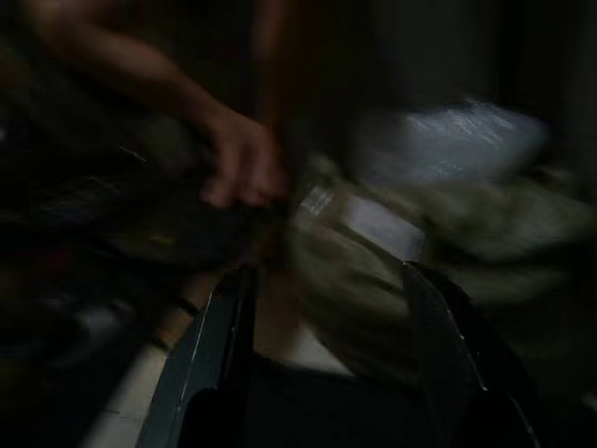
Question: If you measured straight from the point at x=115, y=244 to the point at x=468, y=338 with a ruler, what would you get? Give it in metres. Reply in plain English.
Answer: The point at x=115, y=244 and the point at x=468, y=338 are 0.867m apart.

Question: I'd like the distance from the camera to the point at x=427, y=234. Give it in metres. Reply in plain English.
Answer: In this image, the depth of the point at x=427, y=234 is roughly 0.583m.

Question: the depth at the point at x=468, y=338? Give it in metres. Reply in plain English.
Answer: From the viewpoint of this photo, the point at x=468, y=338 is 0.075m away.

Question: What's the distance from my viewpoint to the point at x=485, y=207? Give it in metres. Reply in plain English.
Answer: The z-distance from the camera to the point at x=485, y=207 is 0.596m.

Question: I need to know which of the point at x=496, y=152 and the point at x=115, y=244 is farther from the camera. Reply in plain English.
Answer: Between the point at x=496, y=152 and the point at x=115, y=244, the one lying at greater depth is the point at x=115, y=244.

